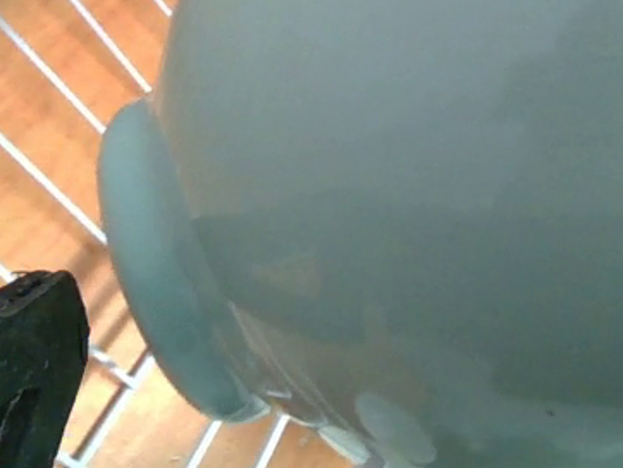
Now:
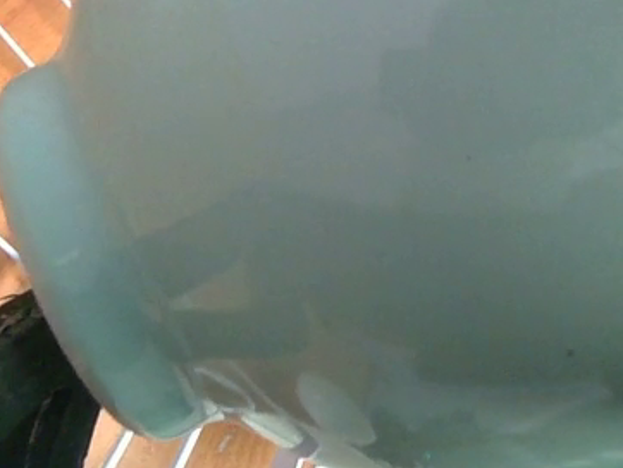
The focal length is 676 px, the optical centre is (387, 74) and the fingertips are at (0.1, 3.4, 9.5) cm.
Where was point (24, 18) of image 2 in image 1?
[121, 18]
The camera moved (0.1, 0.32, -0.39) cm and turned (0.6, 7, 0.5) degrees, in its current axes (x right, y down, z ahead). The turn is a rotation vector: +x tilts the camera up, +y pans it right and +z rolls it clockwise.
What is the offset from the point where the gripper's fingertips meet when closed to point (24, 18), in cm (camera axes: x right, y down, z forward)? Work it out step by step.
In image 1: (121, 18)
Lens distortion: small
Corrected for the turn = (121, 18) rotated by (-0.6, -7, -0.5) degrees = (20, 25)
Shift in y = 25 - 18 = 7 px, too small to triangulate
Estimated depth ≈ 27.7 cm
Right of the camera = (x - centre x) · depth / focal length = (24 - 387) · 27.7 / 676 = -14.9 cm
Down from the camera = (y - centre y) · depth / focal length = (18 - 74) · 27.7 / 676 = -2.3 cm
Offset = (right, down, depth) - fingertips = (-14.9, -2.3, 27.7) - (0.1, 3.4, 9.5) = (-15.0, -5.7, 18.2) cm
Would the fingertips close on that exact spot? no
